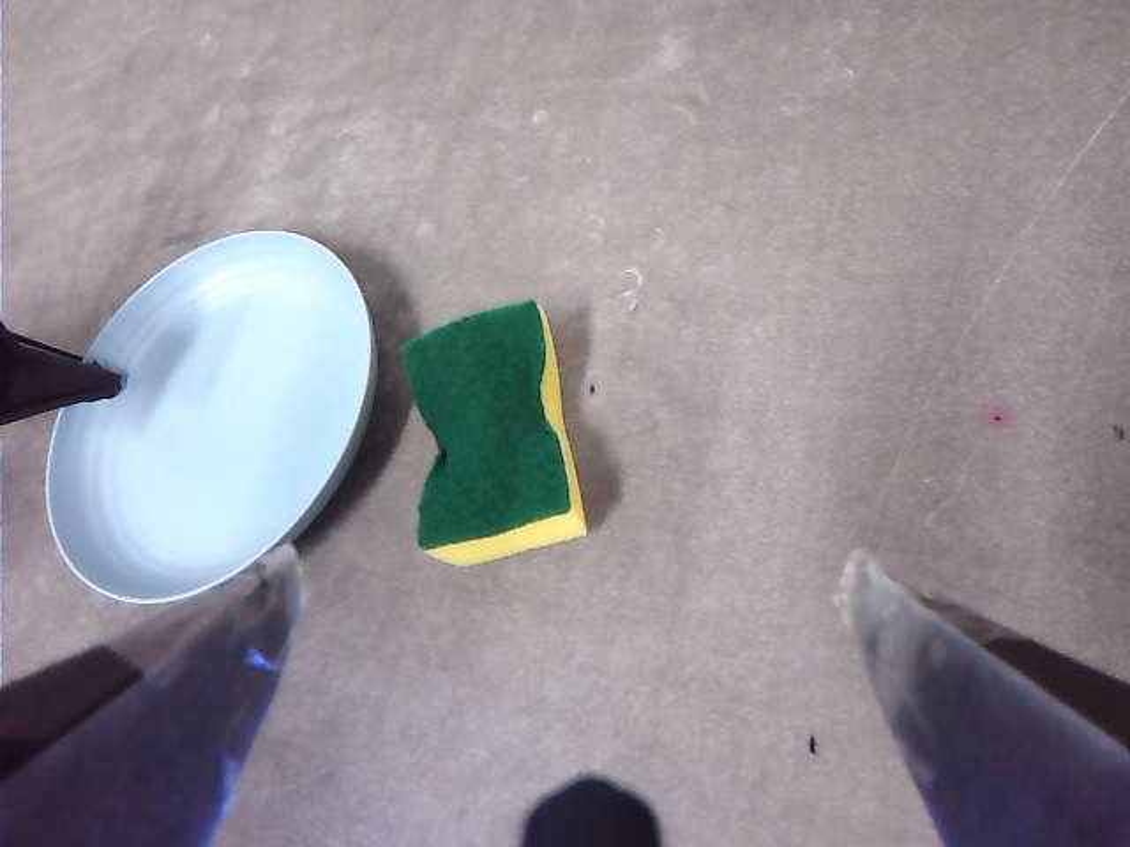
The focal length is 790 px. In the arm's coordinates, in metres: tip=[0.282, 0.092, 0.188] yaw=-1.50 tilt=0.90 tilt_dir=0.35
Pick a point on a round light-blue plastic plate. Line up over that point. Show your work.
Round light-blue plastic plate: at (244, 353)
Going straight down, the gripper lands at: (739, 714)
Offset right in the image: about -0.247 m
Offset up in the image: about 0.191 m
Image right, in the arm's axes = (cos(yaw), sin(yaw)) = (cos(-1.50), sin(-1.50)) = (0.071, -0.997)
Image up, in the arm's axes = (-sin(yaw), cos(yaw)) = (0.997, 0.071)
Move = offset right * image right + offset up * image up = -0.247 * (0.071, -0.997) + 0.191 * (0.997, 0.071) = (0.173, 0.260) m
Target = tip + move = (0.282, 0.092) + (0.173, 0.260) = (0.455, 0.352) m
Distance to move = sqrt(0.173^2 + 0.260^2) = 0.312 m
Already lined up (within 0.02 m)? 0.312 >= 0.02, so no
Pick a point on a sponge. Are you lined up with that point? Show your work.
Sponge: at (500, 498)
Going straight down, the gripper lands at: (739, 714)
Offset right in the image: about -0.081 m
Offset up in the image: about 0.078 m
Image right, in the arm's axes = (cos(yaw), sin(yaw)) = (cos(-1.50), sin(-1.50)) = (0.071, -0.997)
Image up, in the arm's axes = (-sin(yaw), cos(yaw)) = (0.997, 0.071)
Move = offset right * image right + offset up * image up = -0.081 * (0.071, -0.997) + 0.078 * (0.997, 0.071) = (0.072, 0.086) m
Target = tip + move = (0.282, 0.092) + (0.072, 0.086) = (0.354, 0.178) m
Distance to move = sqrt(0.072^2 + 0.086^2) = 0.112 m
Lined up (within 0.02 m)? 0.112 >= 0.02, so no
